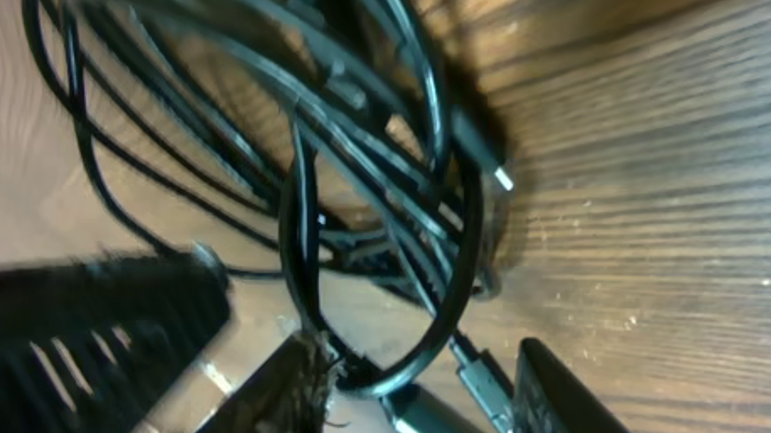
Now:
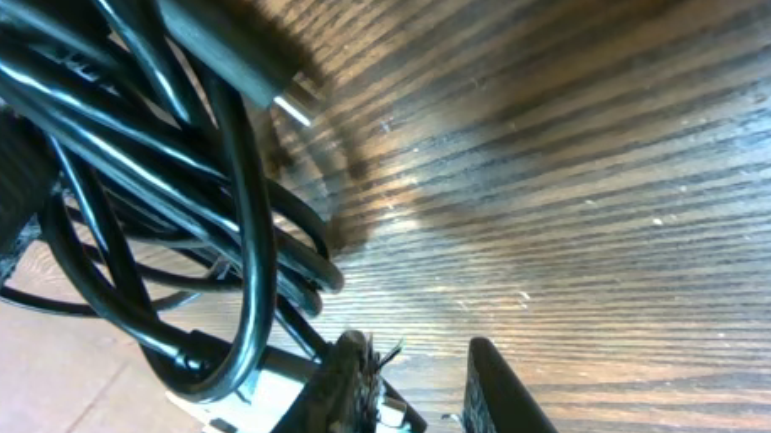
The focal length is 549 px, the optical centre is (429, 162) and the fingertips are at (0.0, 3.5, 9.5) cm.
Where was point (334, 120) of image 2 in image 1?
[525, 173]
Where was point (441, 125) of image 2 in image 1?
[617, 191]
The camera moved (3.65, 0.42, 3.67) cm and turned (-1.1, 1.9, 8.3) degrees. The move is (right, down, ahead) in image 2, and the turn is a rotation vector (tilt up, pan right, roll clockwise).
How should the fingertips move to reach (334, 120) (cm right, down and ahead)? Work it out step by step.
In image 1: (525, 173)
Lens distortion: small
Without the rotation = (525, 173) rotated by (1.1, -1.9, -8.3) degrees = (506, 150)
Disparity in x = 506 − 334 = 172 px
Pixels from centre = 506 − 429 = 77 px
Depth = (focal length × move right − pixels from centre × move ahead) ÷ disparity = (549 × 3.65 − 77 × 3.67) ÷ 172 = (2003.85 − 282.59) ÷ 172 = 1721.26 ÷ 172 = 10.0 cm
Right of the camera = (x − centre x) × depth ÷ focal length = (334 − 429) × 10.0 ÷ 549 = -1.7 cm
Down from the camera = (y − centre y) × depth ÷ focal length = (120 − 162) × 10.0 ÷ 549 = -0.8 cm
Offset = (right, down, depth) − fingertips = (-1.7, -0.8, 10.0) − (0.0, 3.5, 9.5) = (-1.7, -4.3, 0.5) cm
Between the fingers? no
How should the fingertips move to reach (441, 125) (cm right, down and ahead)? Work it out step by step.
In image 1: (617, 191)
Lens distortion: small
Without the rotation = (617, 191) rotated by (1.1, -1.9, -8.3) degrees = (598, 154)
Disparity in x = 598 − 441 = 157 px
Pixels from centre = 598 − 429 = 169 px
Depth = (focal length × move right − pixels from centre × move ahead) ÷ disparity = (549 × 3.65 − 169 × 3.67) ÷ 157 = (2003.85 − 620.23) ÷ 157 = 1383.62 ÷ 157 = 8.8 cm
Right of the camera = (x − centre x) × depth ÷ focal length = (441 − 429) × 8.8 ÷ 549 = 0.2 cm
Down from the camera = (y − centre y) × depth ÷ focal length = (125 − 162) × 8.8 ÷ 549 = -0.6 cm
Offset = (right, down, depth) − fingertips = (0.2, -0.6, 8.8) − (0.0, 3.5, 9.5) = (0.2, -4.1, -0.7) cm
Between the fingers? no
